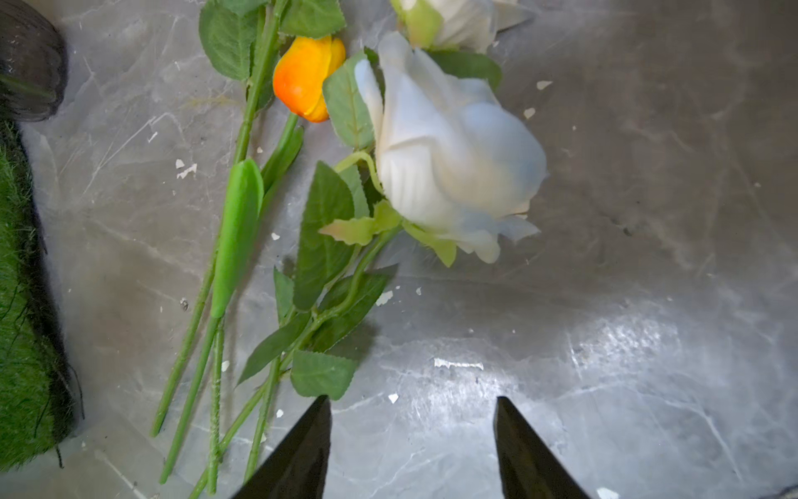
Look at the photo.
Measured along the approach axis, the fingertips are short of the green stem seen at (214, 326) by 4 inches.
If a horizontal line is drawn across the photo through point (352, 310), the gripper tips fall below it.
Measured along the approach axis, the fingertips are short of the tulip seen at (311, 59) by 4 inches.
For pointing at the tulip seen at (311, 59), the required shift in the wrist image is up.
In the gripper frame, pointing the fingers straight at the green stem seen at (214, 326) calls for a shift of 6 inches to the left and 2 inches down.
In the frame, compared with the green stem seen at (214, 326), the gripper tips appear lower.
